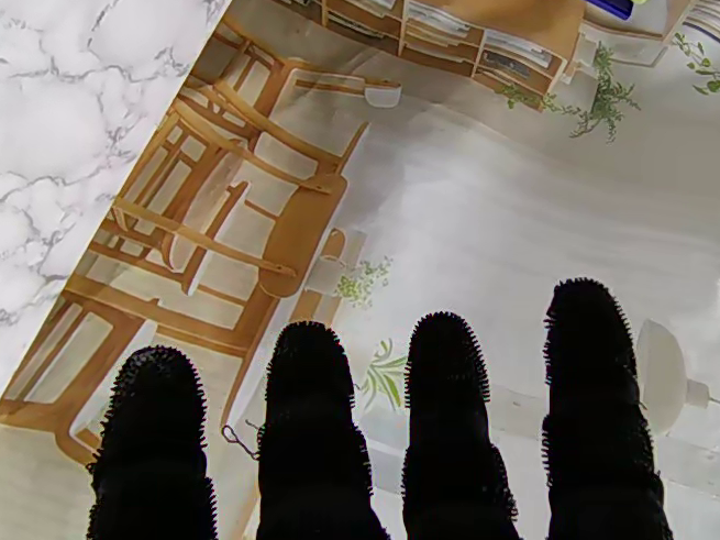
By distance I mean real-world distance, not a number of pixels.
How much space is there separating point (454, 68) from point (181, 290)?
462mm

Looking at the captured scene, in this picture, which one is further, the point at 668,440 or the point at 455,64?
the point at 455,64

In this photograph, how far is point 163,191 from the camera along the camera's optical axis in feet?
2.332

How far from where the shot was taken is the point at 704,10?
90.3cm

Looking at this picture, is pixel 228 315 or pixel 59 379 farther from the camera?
pixel 228 315

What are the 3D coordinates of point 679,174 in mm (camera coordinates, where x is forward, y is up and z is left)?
(798, 137, -460)

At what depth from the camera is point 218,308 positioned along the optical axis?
2.272ft

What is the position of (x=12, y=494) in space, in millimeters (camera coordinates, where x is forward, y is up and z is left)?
(572, -189, 289)

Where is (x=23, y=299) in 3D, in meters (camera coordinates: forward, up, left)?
(0.405, -0.017, 0.201)

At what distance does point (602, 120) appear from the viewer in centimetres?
85.8

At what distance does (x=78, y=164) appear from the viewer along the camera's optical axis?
393 mm

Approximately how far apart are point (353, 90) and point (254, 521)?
530mm

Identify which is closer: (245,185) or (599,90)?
(245,185)

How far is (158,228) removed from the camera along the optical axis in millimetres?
695

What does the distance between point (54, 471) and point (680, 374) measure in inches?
25.44

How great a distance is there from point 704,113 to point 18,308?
904 mm

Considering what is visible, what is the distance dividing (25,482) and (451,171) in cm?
54.8

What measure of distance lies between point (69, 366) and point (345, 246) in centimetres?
30.0

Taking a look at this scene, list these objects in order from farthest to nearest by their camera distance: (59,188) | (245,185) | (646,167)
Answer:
1. (646,167)
2. (245,185)
3. (59,188)

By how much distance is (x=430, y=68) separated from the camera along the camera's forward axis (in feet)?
2.720

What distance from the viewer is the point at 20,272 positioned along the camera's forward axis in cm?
38.8

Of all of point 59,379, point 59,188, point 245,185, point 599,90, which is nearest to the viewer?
point 59,188

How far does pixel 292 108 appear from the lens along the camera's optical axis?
802 mm
